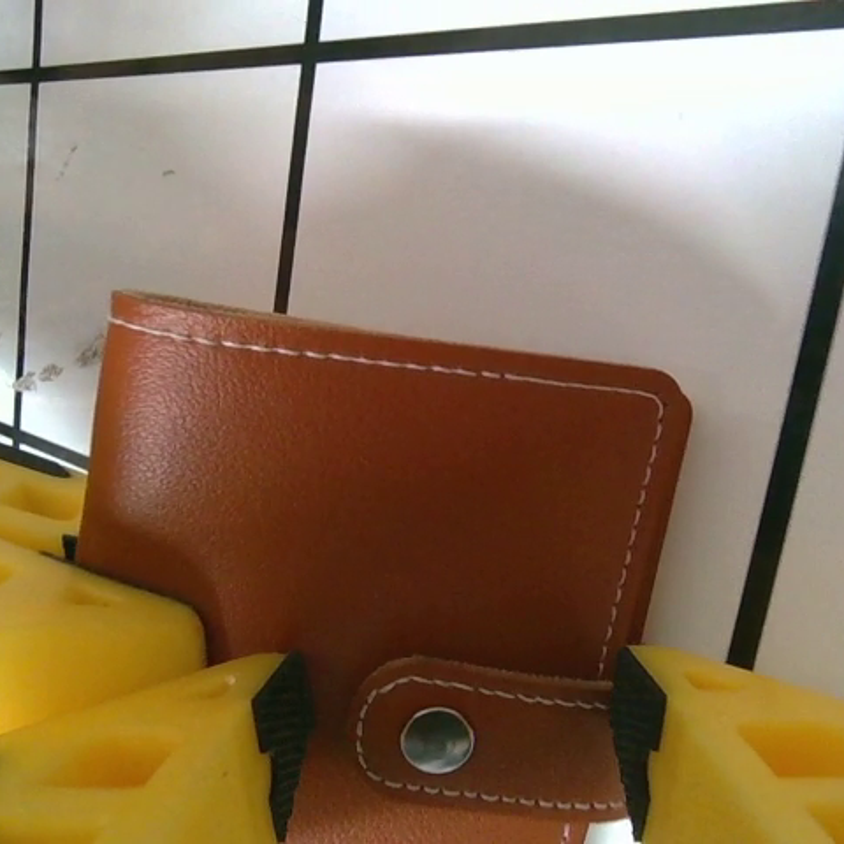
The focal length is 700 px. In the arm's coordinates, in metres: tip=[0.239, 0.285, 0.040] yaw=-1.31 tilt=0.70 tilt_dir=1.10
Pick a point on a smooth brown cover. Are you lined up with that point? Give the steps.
Smooth brown cover: at (361, 500)
Where the gripper would land, going straight down: (456, 685)
Offset right in the picture: about -0.007 m
Offset up in the picture: about 0.026 m
Picture right, in the arm's axes = (cos(yaw), sin(yaw)) = (cos(-1.31), sin(-1.31)) = (0.258, -0.966)
Picture up, in the arm's axes = (-sin(yaw), cos(yaw)) = (0.966, 0.258)
Move = offset right * picture right + offset up * picture up = -0.007 * (0.258, -0.966) + 0.026 * (0.966, 0.258) = (0.023, 0.013) m
New position = tip + move = (0.239, 0.285) + (0.023, 0.013) = (0.262, 0.298) m
Distance to move = sqrt(0.023^2 + 0.013^2) = 0.026 m
Lined up (within 0.02 m)? 0.026 >= 0.02, so no
